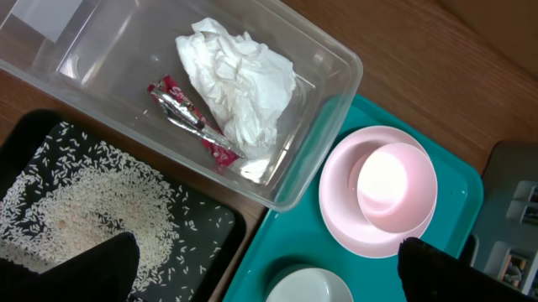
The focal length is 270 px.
What distance separates the teal tray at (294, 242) from the camera?
37.7 cm.
How big is the sideways gap from the hand to the teal tray, and which way?
Right by 3.4 cm.
Determine the axial distance between the fingertips and the red wrapper.
23.2 cm.
Looking at this frame, should the TCP go left to align with the red wrapper? Write 1 for yes and 0 for no.
1
